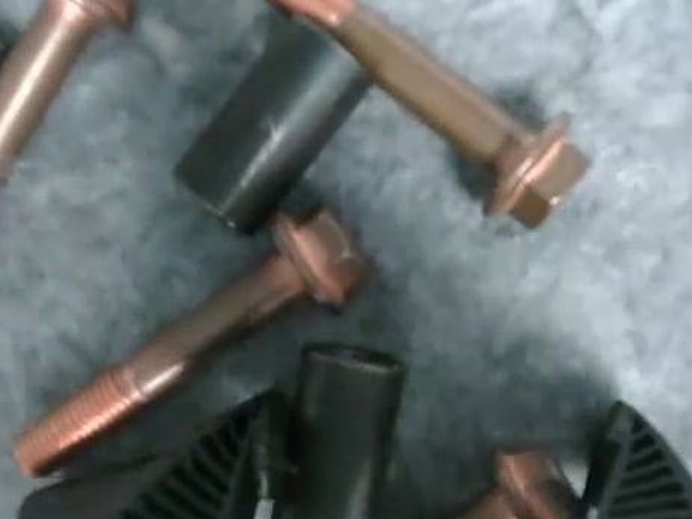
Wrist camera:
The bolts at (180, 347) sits 4.8 inches from the camera.
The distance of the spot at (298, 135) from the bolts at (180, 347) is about 1.7 inches.
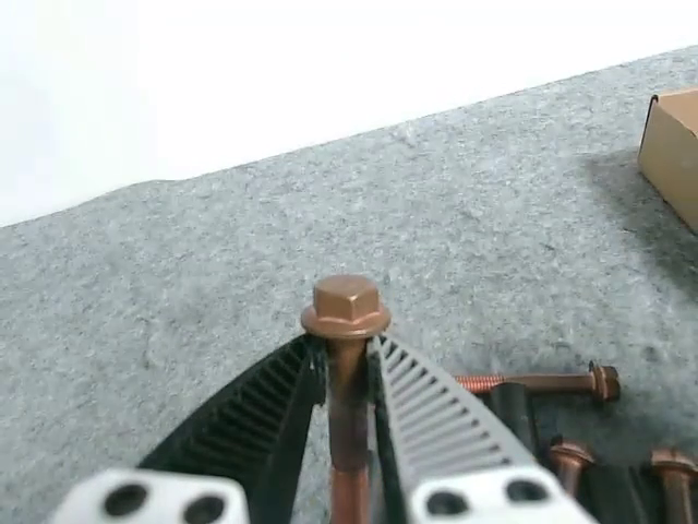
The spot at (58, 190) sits 16.7 inches from the camera.
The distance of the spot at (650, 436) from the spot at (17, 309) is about 14.5 inches.
